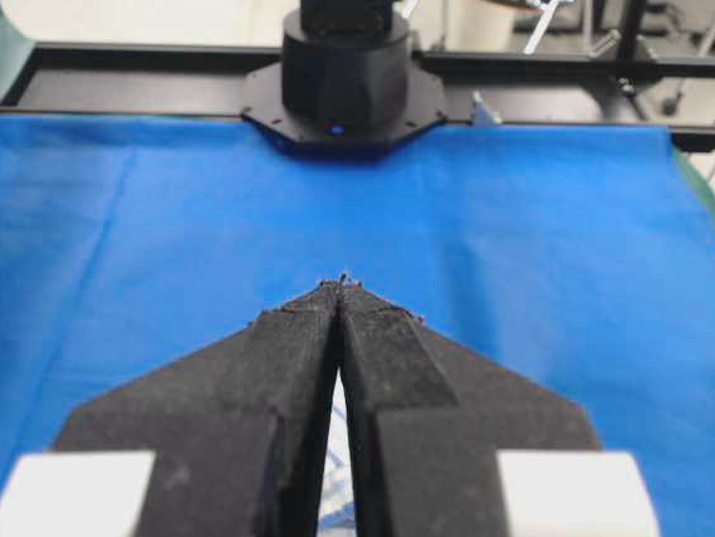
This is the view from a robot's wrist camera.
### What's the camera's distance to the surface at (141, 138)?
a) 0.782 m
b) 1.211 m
a

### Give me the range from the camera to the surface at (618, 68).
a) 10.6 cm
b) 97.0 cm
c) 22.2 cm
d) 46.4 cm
b

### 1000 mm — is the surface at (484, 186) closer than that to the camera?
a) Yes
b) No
a

